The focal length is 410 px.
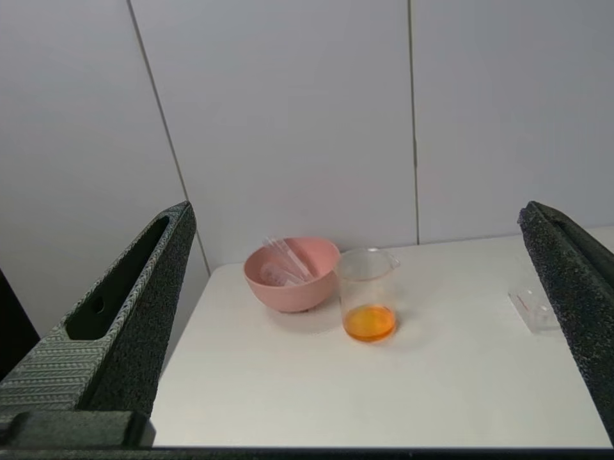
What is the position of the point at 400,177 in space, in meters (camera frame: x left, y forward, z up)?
(-0.162, 0.705, 0.090)

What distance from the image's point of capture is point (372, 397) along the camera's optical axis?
0.468 metres

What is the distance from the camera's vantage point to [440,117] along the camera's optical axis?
649 millimetres

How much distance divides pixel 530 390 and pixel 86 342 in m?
0.486

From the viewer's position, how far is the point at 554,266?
0.325ft

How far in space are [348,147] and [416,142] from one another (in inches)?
4.41

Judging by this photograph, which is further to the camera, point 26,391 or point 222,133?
point 222,133

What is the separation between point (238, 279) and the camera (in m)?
0.734

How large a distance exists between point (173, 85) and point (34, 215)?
0.371m

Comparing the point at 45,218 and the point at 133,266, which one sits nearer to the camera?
the point at 133,266

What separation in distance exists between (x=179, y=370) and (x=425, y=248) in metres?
0.438

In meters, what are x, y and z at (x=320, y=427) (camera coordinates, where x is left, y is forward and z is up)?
(-0.015, 0.448, -0.215)

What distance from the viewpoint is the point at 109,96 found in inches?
25.91

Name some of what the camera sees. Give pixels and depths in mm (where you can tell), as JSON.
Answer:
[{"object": "pink bowl", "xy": [292, 273], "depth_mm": 689}, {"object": "beaker", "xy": [368, 294]}]

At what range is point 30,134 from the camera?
692 mm

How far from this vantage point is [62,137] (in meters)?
0.693

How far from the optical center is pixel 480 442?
0.399m
